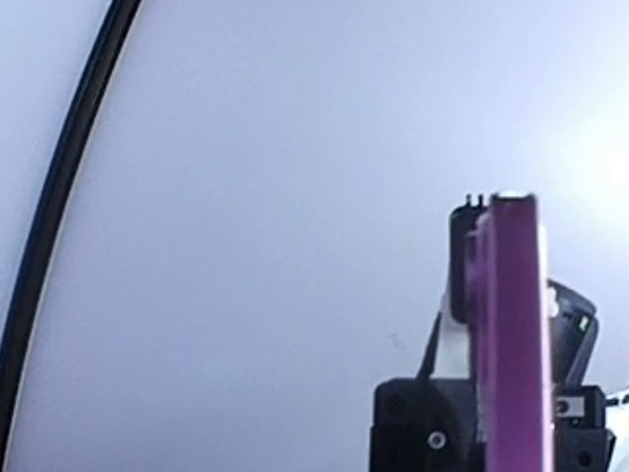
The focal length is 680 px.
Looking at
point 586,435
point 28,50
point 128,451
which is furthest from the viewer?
point 128,451

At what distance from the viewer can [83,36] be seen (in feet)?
2.865

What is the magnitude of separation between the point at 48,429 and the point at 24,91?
0.457 meters

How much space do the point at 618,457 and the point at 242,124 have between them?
0.605 metres

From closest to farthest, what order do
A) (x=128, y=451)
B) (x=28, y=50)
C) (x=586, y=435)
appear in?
1. (x=586, y=435)
2. (x=28, y=50)
3. (x=128, y=451)

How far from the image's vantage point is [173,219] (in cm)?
86.6

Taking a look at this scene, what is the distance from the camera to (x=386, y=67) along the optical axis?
82.7 centimetres

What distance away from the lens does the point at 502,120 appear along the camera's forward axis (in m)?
0.791

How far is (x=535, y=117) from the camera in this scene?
0.784 m

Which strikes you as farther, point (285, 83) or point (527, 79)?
point (285, 83)

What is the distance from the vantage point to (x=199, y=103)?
87.5cm

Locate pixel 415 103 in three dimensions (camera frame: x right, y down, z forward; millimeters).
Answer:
(122, -164, 815)

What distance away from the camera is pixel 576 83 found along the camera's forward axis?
0.777 m

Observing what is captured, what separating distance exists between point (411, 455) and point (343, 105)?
0.618 meters

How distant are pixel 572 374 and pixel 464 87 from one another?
1.757 feet

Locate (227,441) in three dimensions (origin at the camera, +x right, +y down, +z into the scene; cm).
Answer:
(-11.4, 25.7, 82.4)

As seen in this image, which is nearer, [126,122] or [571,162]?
[571,162]

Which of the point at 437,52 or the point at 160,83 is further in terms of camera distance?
the point at 160,83

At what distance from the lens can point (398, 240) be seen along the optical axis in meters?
0.803

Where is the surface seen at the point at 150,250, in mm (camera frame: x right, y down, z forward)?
(-215, 17, 870)

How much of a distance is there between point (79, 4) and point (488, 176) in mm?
578

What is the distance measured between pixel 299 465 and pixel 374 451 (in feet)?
1.840

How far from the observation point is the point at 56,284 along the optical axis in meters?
0.896
